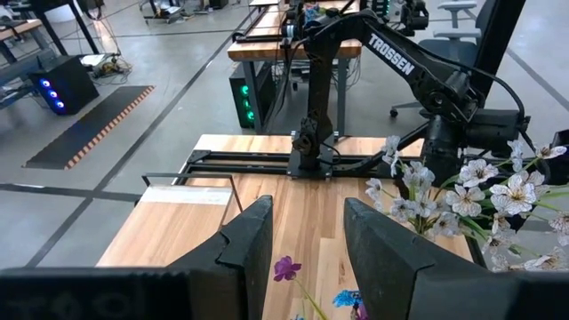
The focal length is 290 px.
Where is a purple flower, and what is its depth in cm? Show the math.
Pixel: (287, 268)
Edges: (287, 256), (287, 279)
Size in pixels = 279 − 256 = 23 px
Actual size ≈ 2.8 cm
Distance from the camera = focal length × actual size / size in pixels = 290 × 2.8 / 23 = 35.3 cm
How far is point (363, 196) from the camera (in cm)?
75.1
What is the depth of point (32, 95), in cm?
314.0
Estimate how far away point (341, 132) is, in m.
1.988
